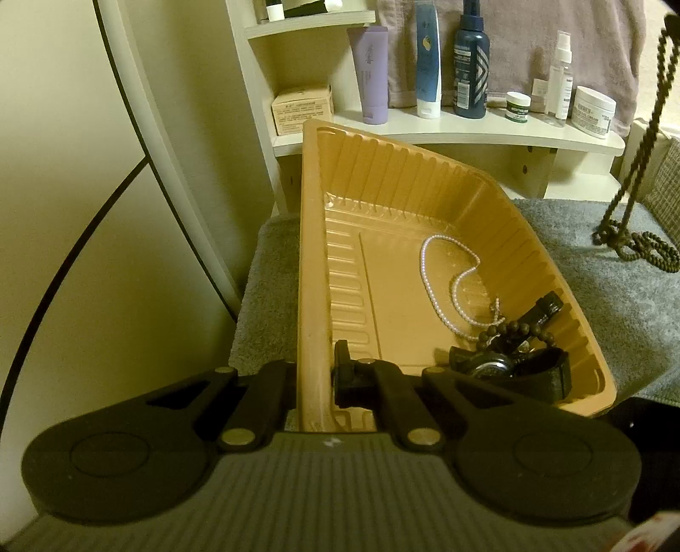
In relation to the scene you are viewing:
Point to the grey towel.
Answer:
(595,276)

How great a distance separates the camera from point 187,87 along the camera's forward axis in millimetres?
326

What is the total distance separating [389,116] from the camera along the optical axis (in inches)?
12.97

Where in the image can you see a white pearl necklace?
(442, 280)

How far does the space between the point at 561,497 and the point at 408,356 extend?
0.17 meters

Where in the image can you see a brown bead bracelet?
(517,329)

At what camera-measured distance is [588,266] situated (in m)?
0.27

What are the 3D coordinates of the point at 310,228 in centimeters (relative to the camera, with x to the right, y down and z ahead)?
(-1.3, -2.1, 15.7)

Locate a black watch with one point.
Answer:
[510, 365]

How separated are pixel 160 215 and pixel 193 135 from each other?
0.12 m

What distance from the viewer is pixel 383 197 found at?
0.977 feet

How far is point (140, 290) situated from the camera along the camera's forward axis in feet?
1.10

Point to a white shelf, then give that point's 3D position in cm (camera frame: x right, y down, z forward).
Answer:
(468, 132), at (14.2, -14.8, 29.5)

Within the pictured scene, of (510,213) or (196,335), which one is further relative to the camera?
(196,335)

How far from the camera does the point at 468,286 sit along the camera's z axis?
26.4 centimetres

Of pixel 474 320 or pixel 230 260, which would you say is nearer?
pixel 474 320

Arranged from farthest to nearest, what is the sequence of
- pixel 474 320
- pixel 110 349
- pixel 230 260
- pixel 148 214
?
pixel 230 260
pixel 148 214
pixel 110 349
pixel 474 320

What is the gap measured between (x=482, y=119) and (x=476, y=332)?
25.3 centimetres

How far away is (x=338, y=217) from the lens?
0.887 ft

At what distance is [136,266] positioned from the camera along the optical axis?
32.8 cm

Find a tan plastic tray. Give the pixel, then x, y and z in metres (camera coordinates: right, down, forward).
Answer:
(313, 238), at (-0.011, -0.016, 0.152)

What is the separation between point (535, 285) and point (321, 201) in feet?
0.57

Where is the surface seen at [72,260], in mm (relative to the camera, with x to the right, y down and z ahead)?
(-248, -9, 222)
